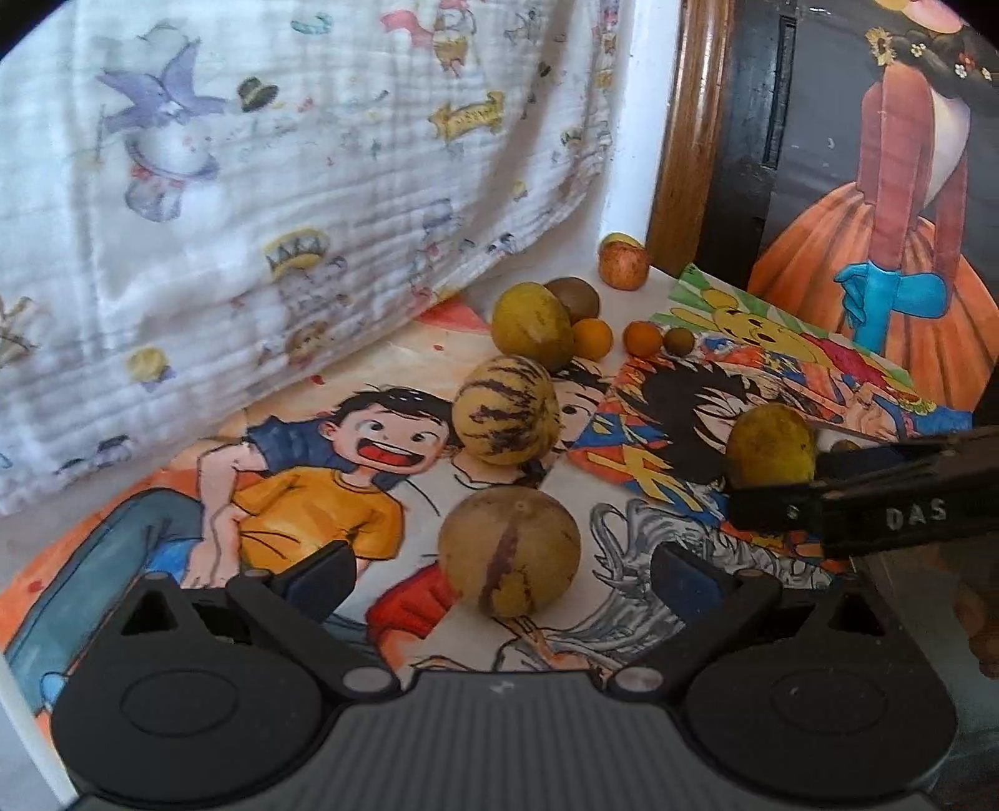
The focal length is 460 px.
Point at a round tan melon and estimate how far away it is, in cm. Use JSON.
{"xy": [509, 549], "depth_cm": 13.5}
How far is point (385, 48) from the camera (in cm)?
15.0
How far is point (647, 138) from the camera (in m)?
0.515
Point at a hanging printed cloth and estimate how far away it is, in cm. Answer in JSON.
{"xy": [281, 188], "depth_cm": 14.8}
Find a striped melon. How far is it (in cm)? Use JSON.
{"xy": [506, 409], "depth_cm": 19.5}
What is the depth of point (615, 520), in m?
0.194
